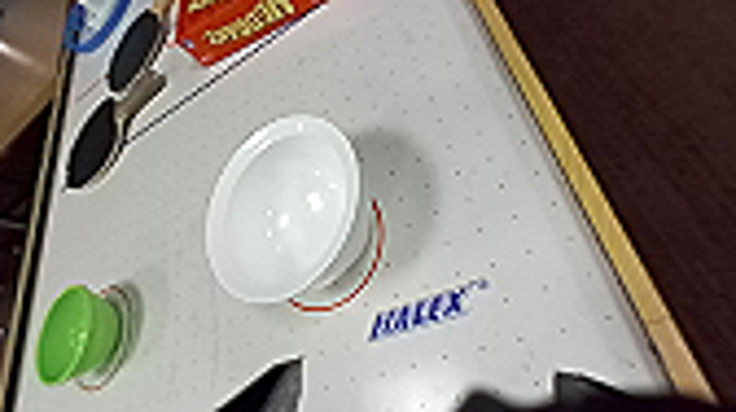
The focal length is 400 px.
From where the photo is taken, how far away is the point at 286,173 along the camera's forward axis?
0.346 meters

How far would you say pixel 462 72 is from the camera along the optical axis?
13.06 inches

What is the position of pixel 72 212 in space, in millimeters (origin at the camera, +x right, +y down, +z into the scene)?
(-461, 10, 619)

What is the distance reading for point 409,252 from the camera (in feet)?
1.000

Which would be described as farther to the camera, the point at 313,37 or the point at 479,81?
the point at 313,37

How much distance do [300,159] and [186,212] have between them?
21.1 cm

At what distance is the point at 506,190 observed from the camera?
11.04 inches

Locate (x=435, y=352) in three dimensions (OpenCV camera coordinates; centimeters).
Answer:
(4.7, 10.1, 27.1)

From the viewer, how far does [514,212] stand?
0.272 metres

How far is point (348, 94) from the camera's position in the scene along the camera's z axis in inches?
15.47

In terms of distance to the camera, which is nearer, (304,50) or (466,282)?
(466,282)

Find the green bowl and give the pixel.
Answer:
(76, 335)

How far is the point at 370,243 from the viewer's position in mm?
326

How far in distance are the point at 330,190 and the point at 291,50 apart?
22.8cm

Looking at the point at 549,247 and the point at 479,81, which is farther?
the point at 479,81

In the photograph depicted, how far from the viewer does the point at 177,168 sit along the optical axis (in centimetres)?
50.5

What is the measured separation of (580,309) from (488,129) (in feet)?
0.466

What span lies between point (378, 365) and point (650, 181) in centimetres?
87.6
